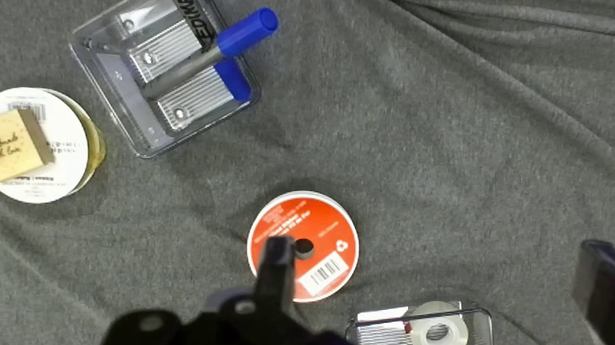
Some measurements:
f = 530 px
> What's the distance to pixel (405, 257) from the camera position?
It's about 0.502 m away.
> Give me the depth of pixel (600, 155).
Somewhere near 0.477 m.
> Find the depth of pixel (207, 259).
I'd estimate 0.499 m.
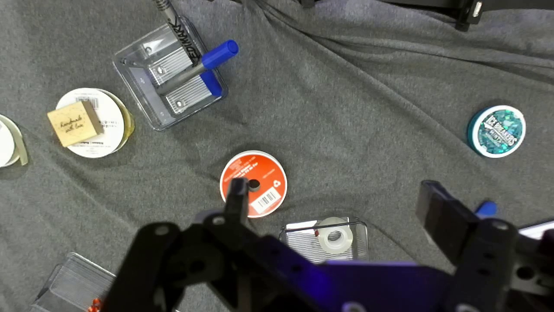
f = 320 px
> What's the distance to pixel (345, 105) from the camera position?
It's about 0.488 m away.
> Give me the depth of pixel (303, 106).
Somewhere near 0.487 m.
> Find the depth of pixel (87, 197).
I'd estimate 0.500 m.
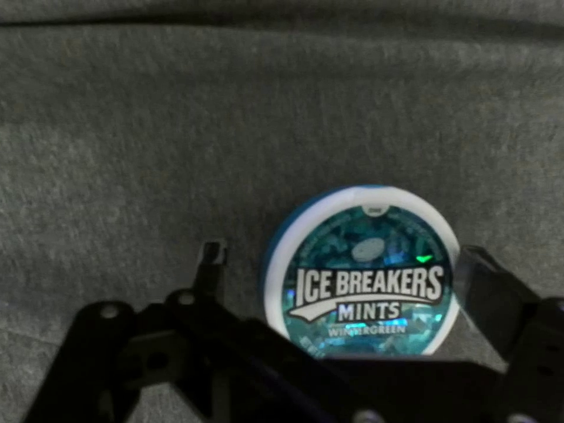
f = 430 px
> What's the distance to pixel (106, 60) from the camera position?
It's about 0.145 m away.
> Give me the depth of pixel (9, 355).
Somewhere near 0.166 m.
> Find the depth of pixel (23, 273).
I'd estimate 0.160 m.
